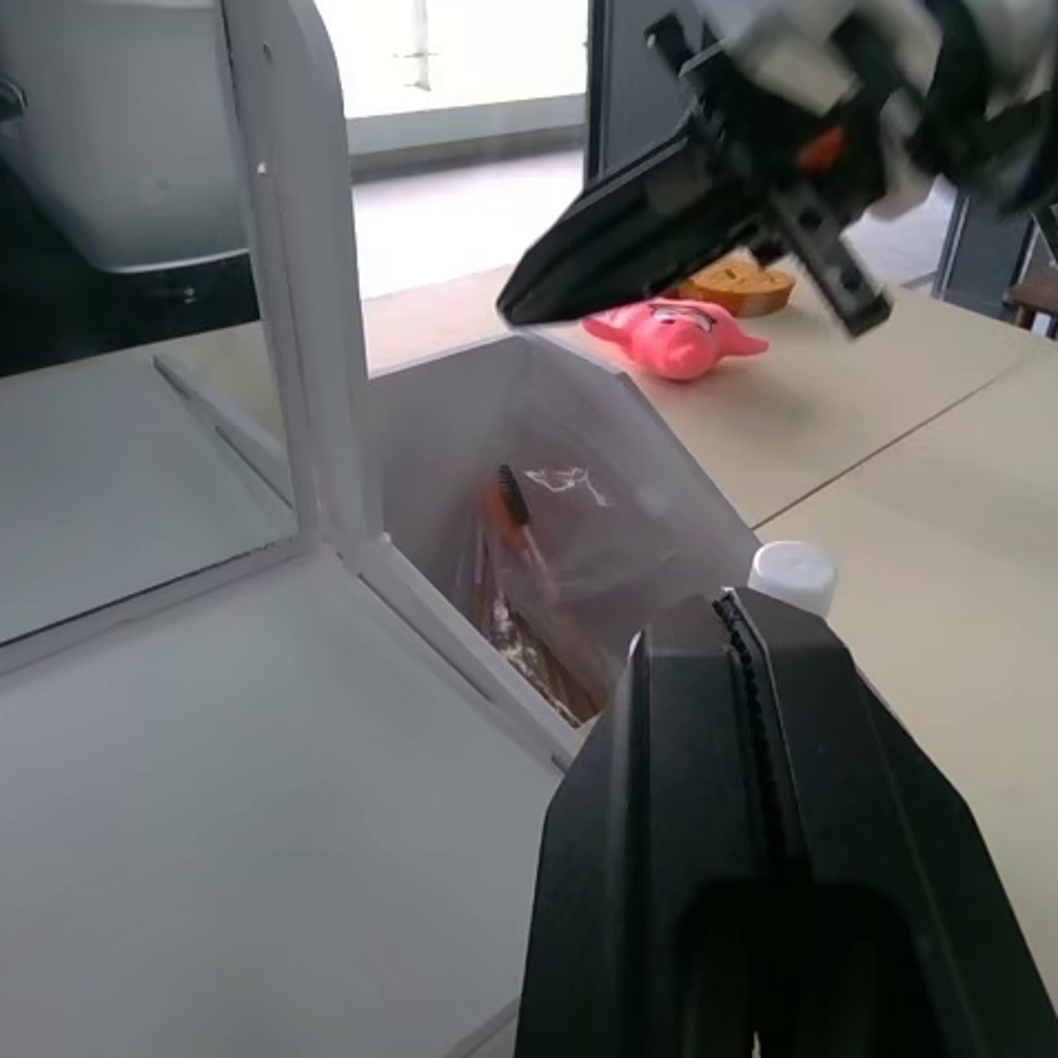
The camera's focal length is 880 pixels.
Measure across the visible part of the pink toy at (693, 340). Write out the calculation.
True size ≈ 10.9 cm
Endpoints: (606, 340), (764, 340)
Size in the image = 764 - 606 = 158 px
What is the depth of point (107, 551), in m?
0.194
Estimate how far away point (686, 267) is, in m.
0.261
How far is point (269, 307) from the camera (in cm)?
17.2
